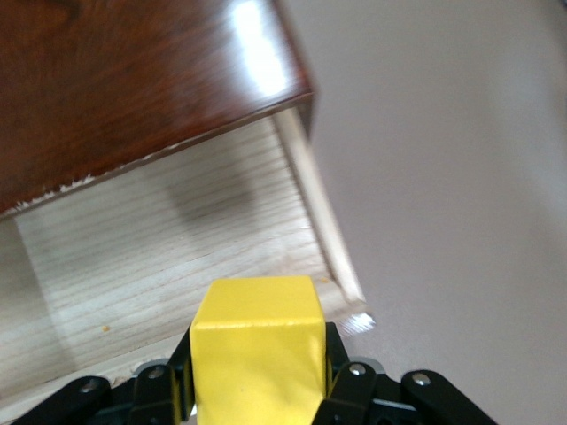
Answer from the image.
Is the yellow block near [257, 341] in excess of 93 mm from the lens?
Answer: Yep.
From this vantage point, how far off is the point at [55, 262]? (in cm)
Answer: Roughly 28.7 cm.
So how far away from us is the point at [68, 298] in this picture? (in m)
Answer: Roughly 0.287 m.
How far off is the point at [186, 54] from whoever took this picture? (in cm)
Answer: Roughly 20.0 cm.
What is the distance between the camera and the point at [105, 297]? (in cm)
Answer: Roughly 28.6 cm.
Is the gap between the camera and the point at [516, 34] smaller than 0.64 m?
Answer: Yep.
